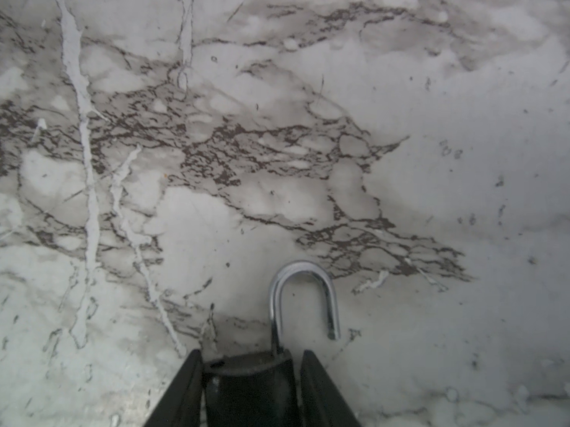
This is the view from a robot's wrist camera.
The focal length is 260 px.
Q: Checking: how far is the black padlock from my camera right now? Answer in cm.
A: 8 centimetres.
